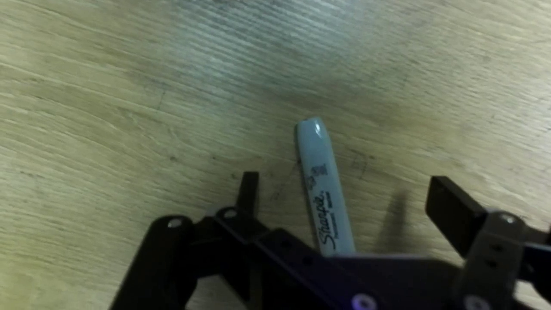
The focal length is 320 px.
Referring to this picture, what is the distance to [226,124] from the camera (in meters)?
0.18

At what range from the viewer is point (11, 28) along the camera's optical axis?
0.17 m

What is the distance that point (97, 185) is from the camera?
0.602ft

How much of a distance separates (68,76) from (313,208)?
0.511 ft

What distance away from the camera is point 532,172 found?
0.659 feet

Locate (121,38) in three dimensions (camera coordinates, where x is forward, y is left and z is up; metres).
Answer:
(0.177, 0.087, 0.066)

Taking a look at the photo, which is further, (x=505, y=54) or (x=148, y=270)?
(x=505, y=54)

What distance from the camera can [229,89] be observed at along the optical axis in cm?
18.3

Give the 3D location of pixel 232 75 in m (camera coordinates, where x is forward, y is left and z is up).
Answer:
(0.183, 0.026, 0.046)

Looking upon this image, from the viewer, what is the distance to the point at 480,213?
0.407ft

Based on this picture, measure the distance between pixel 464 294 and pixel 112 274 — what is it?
187 mm

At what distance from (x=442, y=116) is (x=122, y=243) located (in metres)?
0.21

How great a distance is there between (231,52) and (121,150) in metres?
0.09

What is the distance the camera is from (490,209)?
19.9 cm

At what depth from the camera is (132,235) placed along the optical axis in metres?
0.19

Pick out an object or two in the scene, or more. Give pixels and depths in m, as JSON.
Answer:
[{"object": "marker", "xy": [325, 189], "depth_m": 0.172}]

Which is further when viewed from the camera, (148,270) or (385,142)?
(385,142)

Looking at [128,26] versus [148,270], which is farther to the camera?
[128,26]
